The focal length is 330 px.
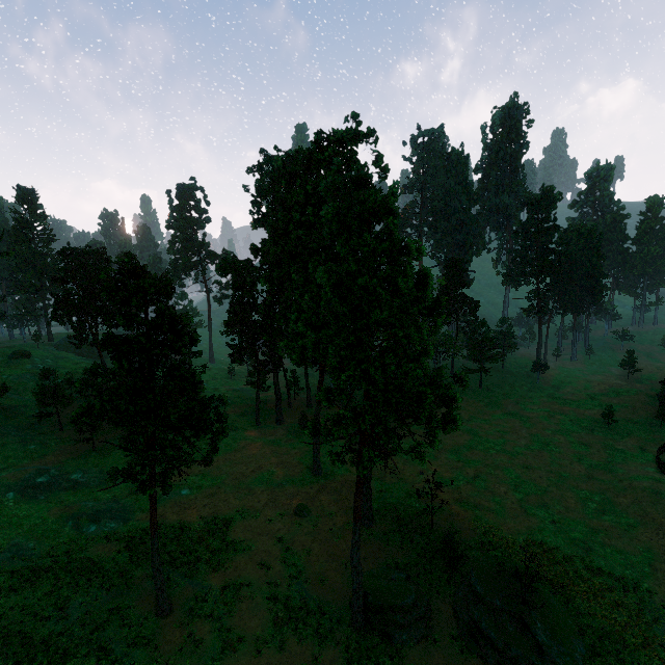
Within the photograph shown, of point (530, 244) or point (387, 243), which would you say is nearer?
point (387, 243)

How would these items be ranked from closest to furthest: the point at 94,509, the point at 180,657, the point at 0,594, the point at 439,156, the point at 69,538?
the point at 180,657 → the point at 0,594 → the point at 69,538 → the point at 94,509 → the point at 439,156

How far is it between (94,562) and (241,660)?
14242 millimetres

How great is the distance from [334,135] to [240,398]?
164 feet

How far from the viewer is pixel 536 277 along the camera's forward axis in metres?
65.4

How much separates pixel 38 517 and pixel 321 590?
2555 centimetres

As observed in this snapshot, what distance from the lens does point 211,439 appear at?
23109mm

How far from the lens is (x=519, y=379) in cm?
6844

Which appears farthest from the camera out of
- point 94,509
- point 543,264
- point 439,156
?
point 439,156

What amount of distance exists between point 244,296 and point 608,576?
4774 cm

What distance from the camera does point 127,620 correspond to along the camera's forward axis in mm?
22625

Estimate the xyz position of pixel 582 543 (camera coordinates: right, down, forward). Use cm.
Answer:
(2231, 1888, 2969)

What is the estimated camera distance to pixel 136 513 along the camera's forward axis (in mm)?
32750

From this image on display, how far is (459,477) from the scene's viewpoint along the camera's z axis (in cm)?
3975

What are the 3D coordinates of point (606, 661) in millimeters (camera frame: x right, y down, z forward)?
(17215, 20678, 20906)

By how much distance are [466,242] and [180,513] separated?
73.8 meters

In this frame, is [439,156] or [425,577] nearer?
[425,577]

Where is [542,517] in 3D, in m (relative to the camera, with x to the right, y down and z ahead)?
(20.82, 18.36, 32.91)

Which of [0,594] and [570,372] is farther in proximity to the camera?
[570,372]

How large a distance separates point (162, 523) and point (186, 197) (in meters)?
68.0

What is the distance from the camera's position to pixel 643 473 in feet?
124

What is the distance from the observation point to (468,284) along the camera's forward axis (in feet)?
203

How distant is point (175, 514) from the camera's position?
33.1 metres
